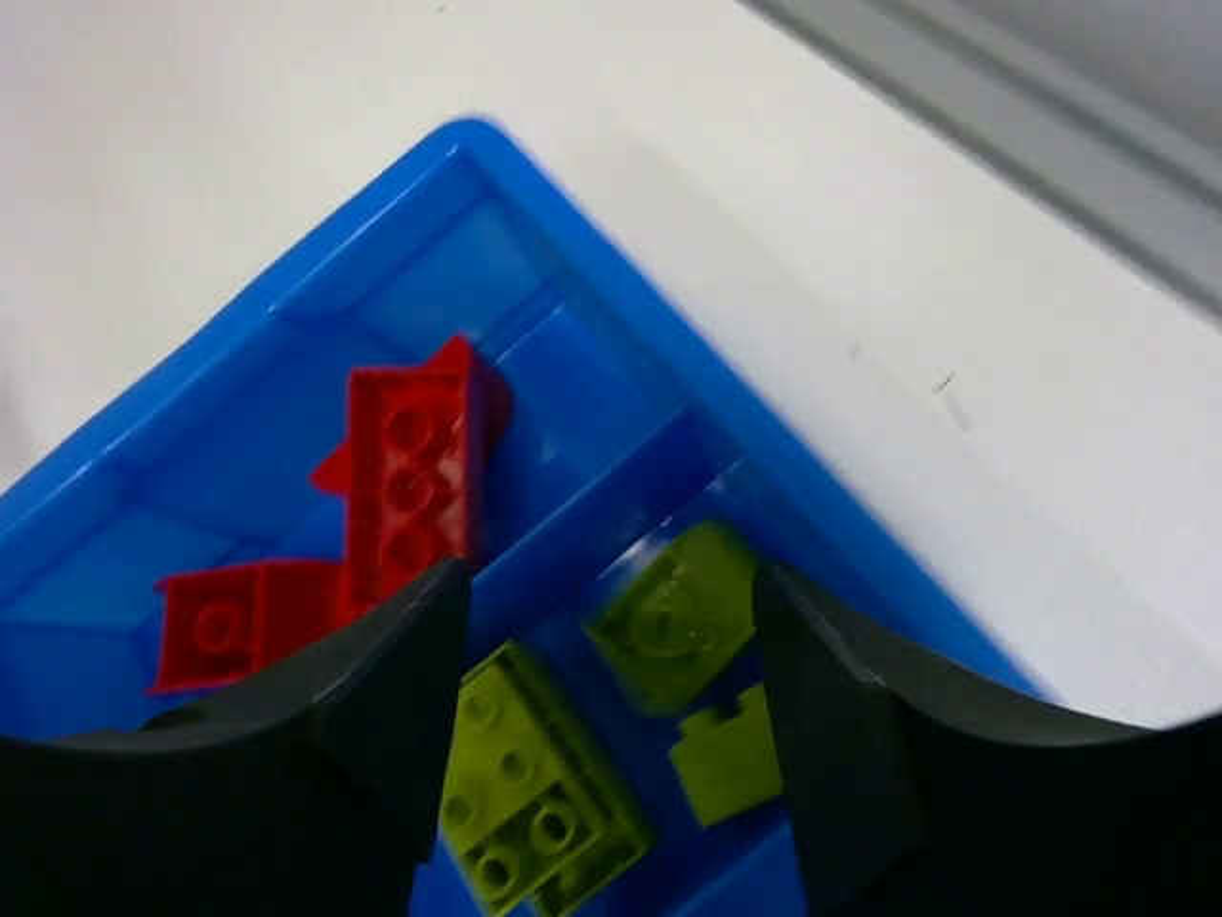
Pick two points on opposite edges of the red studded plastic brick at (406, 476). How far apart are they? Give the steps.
Physical size ≈ 3.5 cm
Edges: (350, 476), (480, 476)
Size in the image = 480 − 350 = 130 px
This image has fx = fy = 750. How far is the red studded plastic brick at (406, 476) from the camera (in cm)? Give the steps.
Depth = focal length × physical size / size in the image = 750 × 3.5 / 130 = 20.2 cm
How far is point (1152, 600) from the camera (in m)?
0.195
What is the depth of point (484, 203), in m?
0.204
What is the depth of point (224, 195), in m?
0.315
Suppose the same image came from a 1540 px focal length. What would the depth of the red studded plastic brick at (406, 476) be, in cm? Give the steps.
Depth = focal length × physical size / size in the image = 1540 × 3.5 / 130 = 41.5 cm
